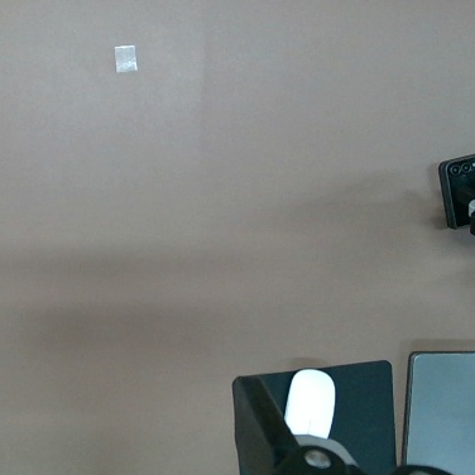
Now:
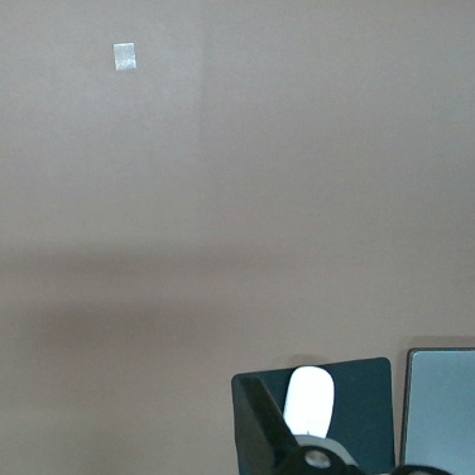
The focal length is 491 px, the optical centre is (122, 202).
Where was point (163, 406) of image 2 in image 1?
[164, 408]
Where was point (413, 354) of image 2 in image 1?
[415, 357]
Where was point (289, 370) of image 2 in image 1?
[291, 373]
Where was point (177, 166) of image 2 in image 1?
[178, 168]
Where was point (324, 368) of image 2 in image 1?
[325, 371]
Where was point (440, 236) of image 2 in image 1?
[441, 239]
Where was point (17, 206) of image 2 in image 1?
[18, 208]
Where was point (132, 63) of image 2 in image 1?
[132, 66]
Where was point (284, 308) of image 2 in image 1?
[285, 311]
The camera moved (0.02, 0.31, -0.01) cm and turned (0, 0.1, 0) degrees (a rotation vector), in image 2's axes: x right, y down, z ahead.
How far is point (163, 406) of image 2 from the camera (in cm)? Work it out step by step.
In image 1: (164, 408)
Lens distortion: small
With the camera's turn undone = (164, 408) rotated by (0, -0.1, 0) degrees = (163, 408)
Disparity in y = 408 − 406 = 2 px, too small to triangulate
Depth by eye ≈ 63.2 cm
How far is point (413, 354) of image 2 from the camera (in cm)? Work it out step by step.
In image 1: (415, 357)
Lens distortion: small
With the camera's turn undone = (415, 357) rotated by (0, -0.1, 0) degrees = (414, 357)
Disparity in y = 357 − 354 = 3 px, too small to triangulate
Depth by eye ≈ 61.9 cm
